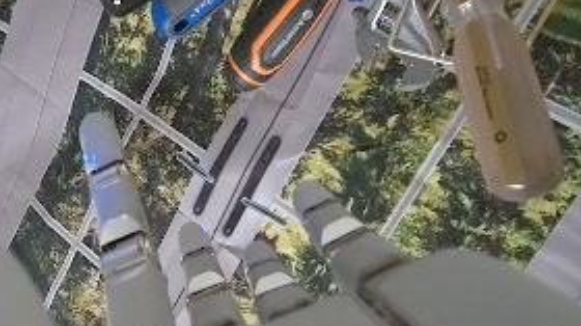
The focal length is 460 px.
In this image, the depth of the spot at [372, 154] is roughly 539 mm.
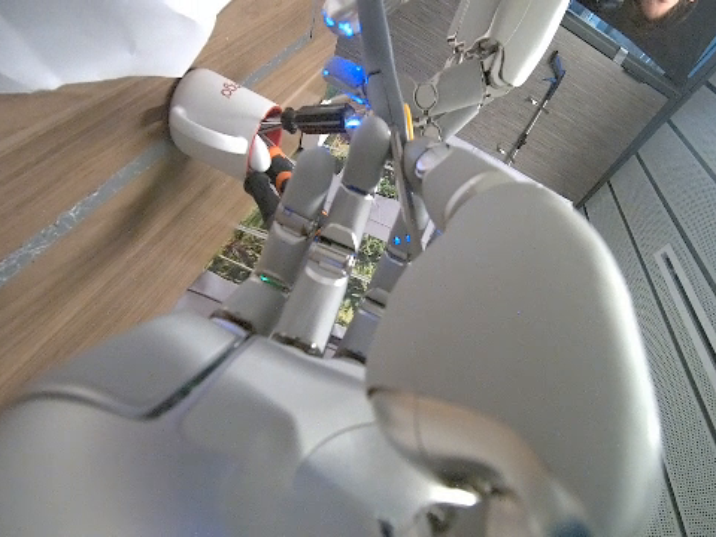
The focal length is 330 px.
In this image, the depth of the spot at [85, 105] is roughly 286 mm.
